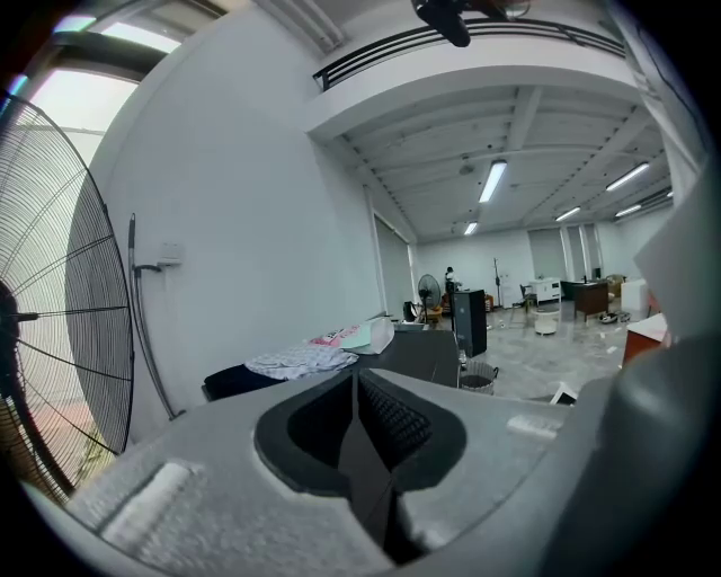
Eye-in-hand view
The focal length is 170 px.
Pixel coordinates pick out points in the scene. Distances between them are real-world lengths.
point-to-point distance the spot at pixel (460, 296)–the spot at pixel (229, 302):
9.5 feet
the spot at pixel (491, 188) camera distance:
6.3 feet
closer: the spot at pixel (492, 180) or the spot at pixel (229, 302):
the spot at pixel (229, 302)
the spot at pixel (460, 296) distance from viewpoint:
8.2 feet
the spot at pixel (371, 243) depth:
6.7 feet
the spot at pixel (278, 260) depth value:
2.7 feet
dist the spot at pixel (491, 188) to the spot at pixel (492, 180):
0.8 feet
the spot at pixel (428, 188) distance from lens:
8.5 feet
